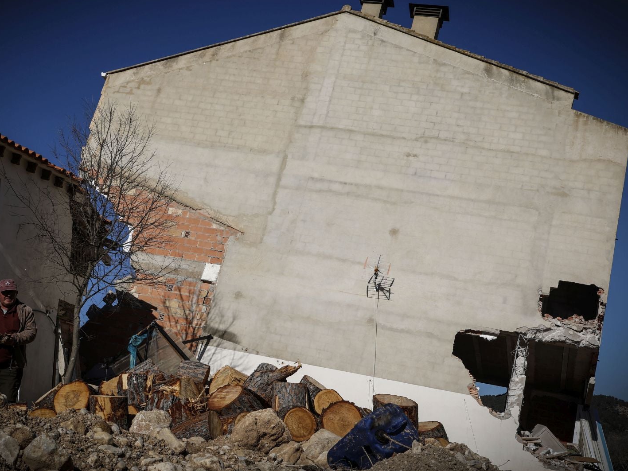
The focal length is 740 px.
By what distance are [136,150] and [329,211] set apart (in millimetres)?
5134

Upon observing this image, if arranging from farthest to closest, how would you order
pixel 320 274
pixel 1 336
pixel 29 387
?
1. pixel 320 274
2. pixel 29 387
3. pixel 1 336

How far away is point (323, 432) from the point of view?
1266 centimetres

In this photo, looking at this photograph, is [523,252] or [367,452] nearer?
[367,452]

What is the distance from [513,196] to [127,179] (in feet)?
27.9

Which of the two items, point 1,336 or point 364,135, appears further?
point 364,135

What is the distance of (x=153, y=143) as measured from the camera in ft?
60.8

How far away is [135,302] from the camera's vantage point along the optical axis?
17.0m

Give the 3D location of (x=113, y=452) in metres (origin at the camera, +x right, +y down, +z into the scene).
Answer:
(-2.65, 2.87, 9.69)

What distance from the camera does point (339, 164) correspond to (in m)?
17.6

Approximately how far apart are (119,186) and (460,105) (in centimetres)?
817

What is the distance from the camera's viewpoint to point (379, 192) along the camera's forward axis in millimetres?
17226

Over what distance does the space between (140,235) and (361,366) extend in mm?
5827

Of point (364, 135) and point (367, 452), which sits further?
point (364, 135)

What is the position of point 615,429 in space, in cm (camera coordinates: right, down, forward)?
(1465, 942, 3676)

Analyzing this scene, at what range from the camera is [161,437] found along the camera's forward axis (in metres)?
11.4

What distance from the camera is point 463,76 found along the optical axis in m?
17.9

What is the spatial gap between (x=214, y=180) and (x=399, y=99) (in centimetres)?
493

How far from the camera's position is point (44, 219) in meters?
14.9

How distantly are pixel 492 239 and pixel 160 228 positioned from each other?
758cm

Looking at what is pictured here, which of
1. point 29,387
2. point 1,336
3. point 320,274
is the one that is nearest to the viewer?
point 1,336

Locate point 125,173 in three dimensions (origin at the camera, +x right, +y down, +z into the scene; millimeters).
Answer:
(-4471, -1484, 17292)

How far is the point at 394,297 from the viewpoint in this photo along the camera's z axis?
16.3m
